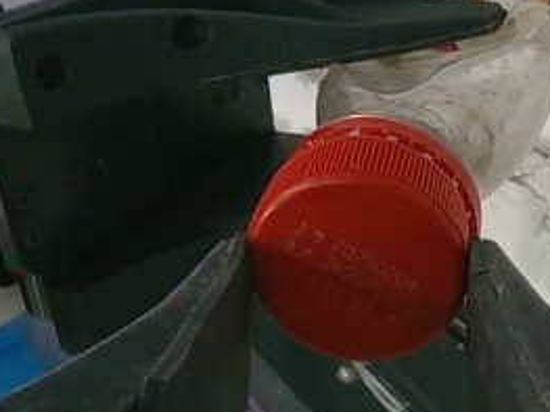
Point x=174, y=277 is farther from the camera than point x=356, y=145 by 73 millimetres.
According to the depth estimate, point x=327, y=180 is 133 millimetres from the camera.
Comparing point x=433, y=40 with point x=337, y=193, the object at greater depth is point x=433, y=40.
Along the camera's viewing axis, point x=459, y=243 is 135 millimetres out.
